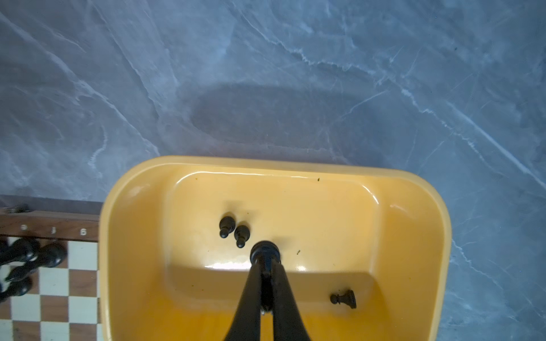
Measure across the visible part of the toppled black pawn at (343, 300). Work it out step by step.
True size ~ 2.3 cm
Edge pixels: (333, 303), (355, 298)
Apparent size = sqrt((355 - 333)**2 + (303 - 298)**2) = 23 px
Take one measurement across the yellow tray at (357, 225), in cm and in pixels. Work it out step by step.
True size ~ 24.2 cm
Edge pixels: (99, 248), (450, 248)
Apparent size = 450 - 99 = 351 px
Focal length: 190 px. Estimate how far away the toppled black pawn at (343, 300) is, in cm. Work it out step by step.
Distance = focal length * true size / apparent size = 190 * 2.3 / 23 = 19.0 cm
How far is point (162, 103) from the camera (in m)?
0.182
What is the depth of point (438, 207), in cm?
13.4
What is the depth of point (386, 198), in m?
0.189
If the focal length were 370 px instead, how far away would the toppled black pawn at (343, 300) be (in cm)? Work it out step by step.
Distance = focal length * true size / apparent size = 370 * 2.3 / 23 = 37.0 cm
